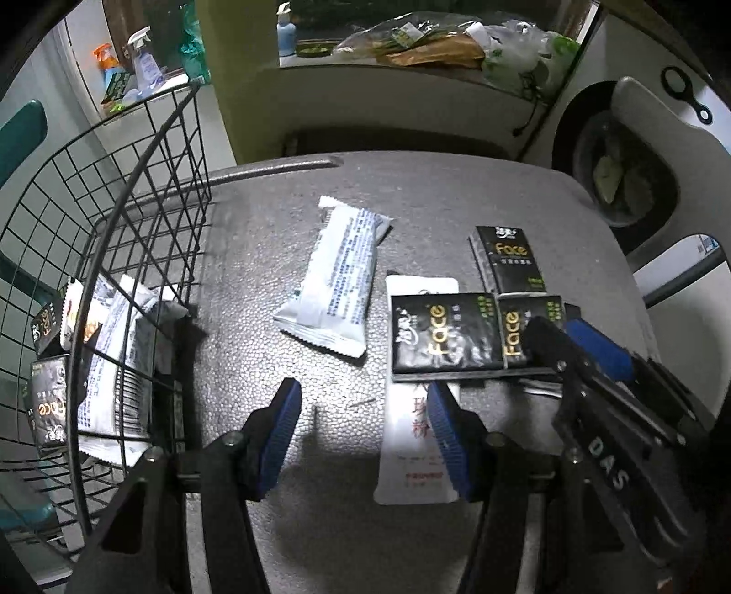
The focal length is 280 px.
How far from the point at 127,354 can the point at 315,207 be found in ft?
0.613

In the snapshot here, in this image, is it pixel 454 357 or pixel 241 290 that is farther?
pixel 241 290

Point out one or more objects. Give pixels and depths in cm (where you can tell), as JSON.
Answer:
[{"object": "grey table", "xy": [283, 526], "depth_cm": 13.7}, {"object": "white sachet", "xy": [411, 462], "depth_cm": 15.1}, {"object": "black wire basket", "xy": [137, 220]}, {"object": "white snack wrapper", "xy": [338, 283], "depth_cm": 16.9}, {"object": "cluttered windowsill", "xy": [411, 46]}]

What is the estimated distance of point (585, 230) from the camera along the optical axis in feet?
0.833

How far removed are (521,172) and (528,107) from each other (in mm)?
621

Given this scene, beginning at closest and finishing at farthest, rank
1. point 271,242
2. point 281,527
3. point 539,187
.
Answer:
1. point 281,527
2. point 271,242
3. point 539,187

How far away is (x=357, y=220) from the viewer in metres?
0.194

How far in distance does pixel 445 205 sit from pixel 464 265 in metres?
0.067

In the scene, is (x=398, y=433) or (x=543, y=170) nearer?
(x=398, y=433)

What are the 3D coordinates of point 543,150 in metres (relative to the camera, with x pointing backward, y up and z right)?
(-0.667, 0.532, 0.596)

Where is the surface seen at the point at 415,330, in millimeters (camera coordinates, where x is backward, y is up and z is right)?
(-159, -11, 31)

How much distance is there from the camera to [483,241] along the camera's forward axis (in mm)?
206

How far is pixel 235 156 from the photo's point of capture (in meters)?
0.345

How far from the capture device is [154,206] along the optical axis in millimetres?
228

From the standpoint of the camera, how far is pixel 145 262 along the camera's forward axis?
0.648 feet

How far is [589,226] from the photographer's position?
259mm

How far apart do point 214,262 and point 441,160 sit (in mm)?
253

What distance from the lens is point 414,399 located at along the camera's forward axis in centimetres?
17.0
